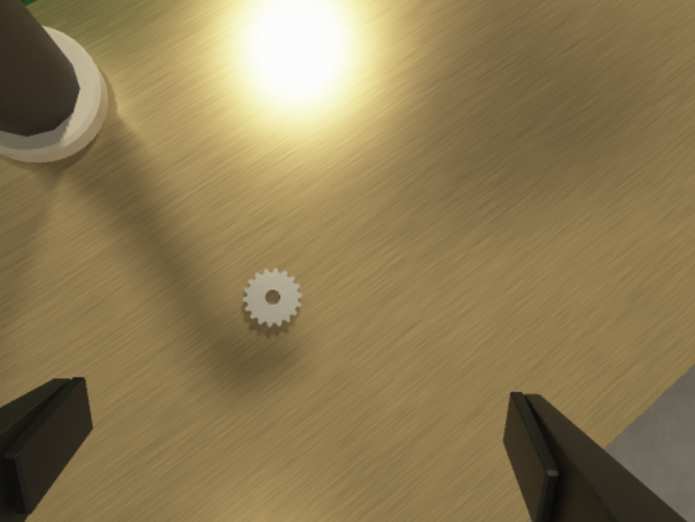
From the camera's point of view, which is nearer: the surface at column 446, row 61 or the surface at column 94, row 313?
The surface at column 94, row 313.

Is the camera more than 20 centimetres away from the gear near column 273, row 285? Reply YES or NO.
YES.

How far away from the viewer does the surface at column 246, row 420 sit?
37.8 centimetres.

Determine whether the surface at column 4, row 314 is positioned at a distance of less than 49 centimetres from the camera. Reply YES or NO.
YES.

